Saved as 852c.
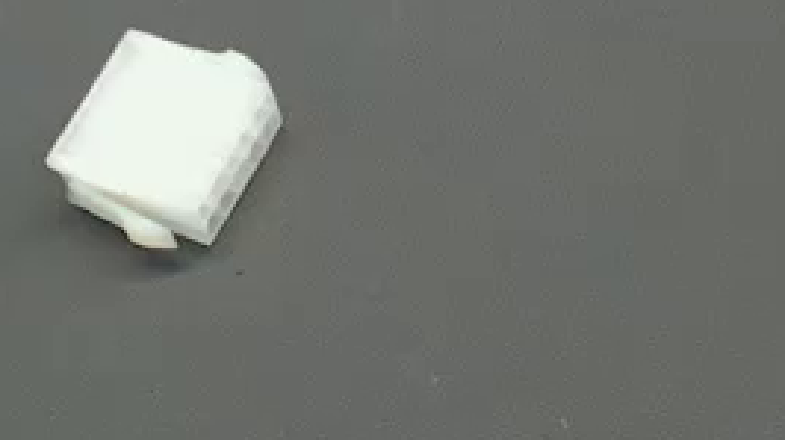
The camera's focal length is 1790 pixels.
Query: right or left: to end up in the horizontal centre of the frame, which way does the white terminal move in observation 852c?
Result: right
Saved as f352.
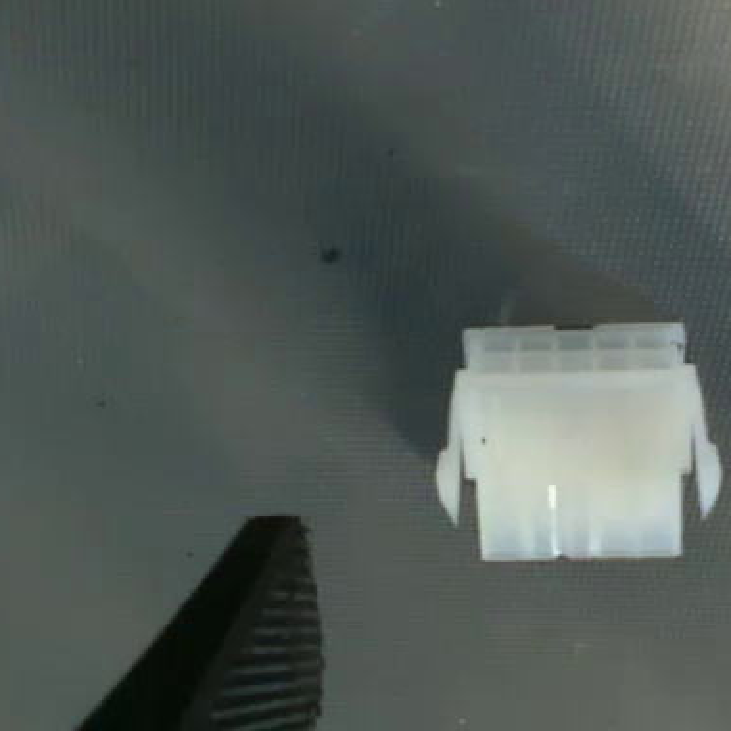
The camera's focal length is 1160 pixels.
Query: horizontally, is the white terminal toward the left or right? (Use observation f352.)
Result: right
